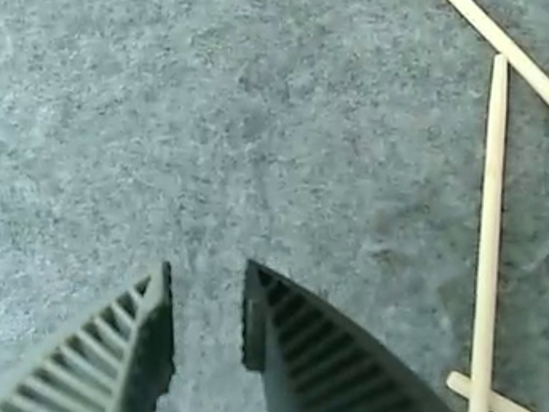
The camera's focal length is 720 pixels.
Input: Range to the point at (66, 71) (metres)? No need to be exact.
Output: I'd estimate 0.27 metres.
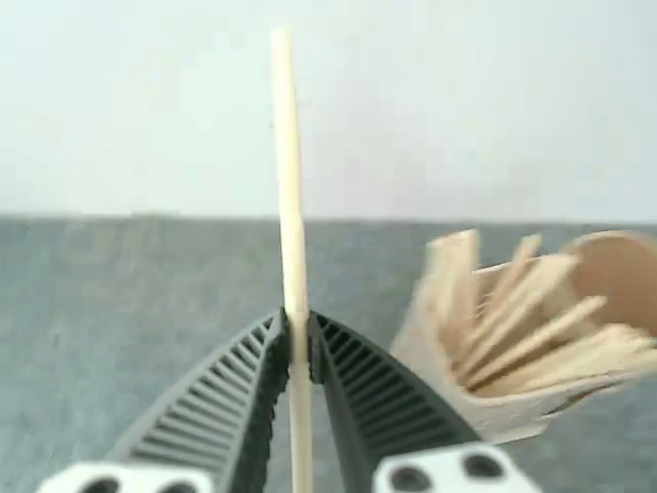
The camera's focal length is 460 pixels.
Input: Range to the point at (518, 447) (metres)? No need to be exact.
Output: I'd estimate 0.37 metres.
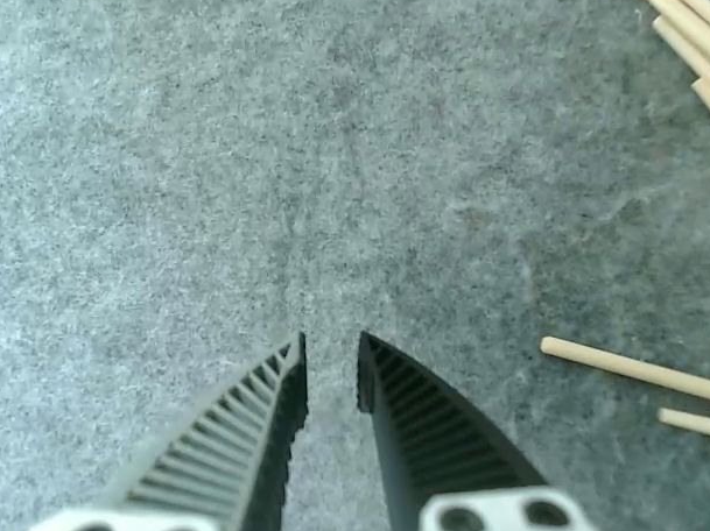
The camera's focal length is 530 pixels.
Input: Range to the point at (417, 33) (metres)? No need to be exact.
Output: I'd estimate 0.20 metres.
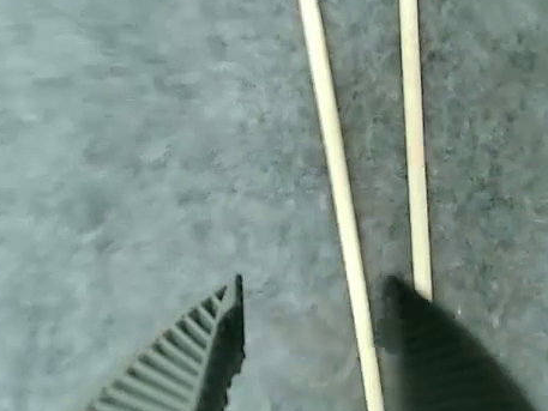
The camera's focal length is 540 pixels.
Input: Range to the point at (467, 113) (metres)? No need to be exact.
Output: I'd estimate 0.18 metres.
